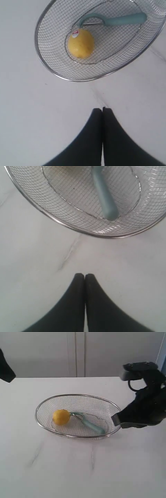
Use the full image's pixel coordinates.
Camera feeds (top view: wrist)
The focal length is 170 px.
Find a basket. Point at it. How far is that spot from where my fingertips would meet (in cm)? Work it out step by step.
Where the fingertips would meet: at (101, 120), depth ≈ 12.0 cm
Basket: at (52, 71), depth ≈ 36.7 cm
Ahead = object depth − fingertip depth = 36.7 − 12.0 = 24.7 cm
Right of the fingertips ≈ -10.3 cm
Down from the fingertips ≈ -4.1 cm
Total distance = √(ahead² + right² + down²) = √(24.7² + (-10.3)² + (-4.1)²) = 27.1 cm
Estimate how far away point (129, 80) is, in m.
0.408
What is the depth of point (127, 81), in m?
0.408
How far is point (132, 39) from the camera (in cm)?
42.3
